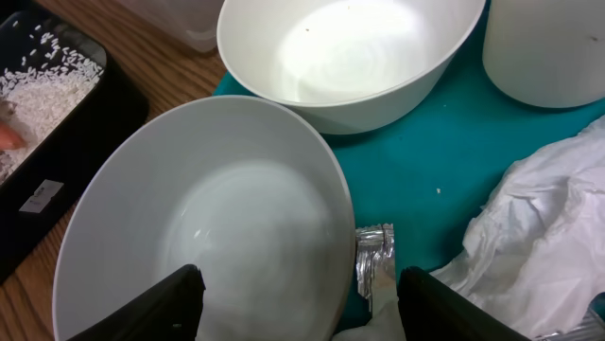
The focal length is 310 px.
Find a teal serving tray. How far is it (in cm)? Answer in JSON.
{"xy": [444, 142], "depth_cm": 14.8}
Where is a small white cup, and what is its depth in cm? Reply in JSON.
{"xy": [558, 47], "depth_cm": 10.7}
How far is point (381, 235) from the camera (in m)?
0.136
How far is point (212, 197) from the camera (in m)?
0.164
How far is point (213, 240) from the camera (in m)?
0.156
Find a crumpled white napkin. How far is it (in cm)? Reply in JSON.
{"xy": [529, 218], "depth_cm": 9.3}
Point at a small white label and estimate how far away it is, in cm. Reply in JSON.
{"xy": [43, 197], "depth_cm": 17.8}
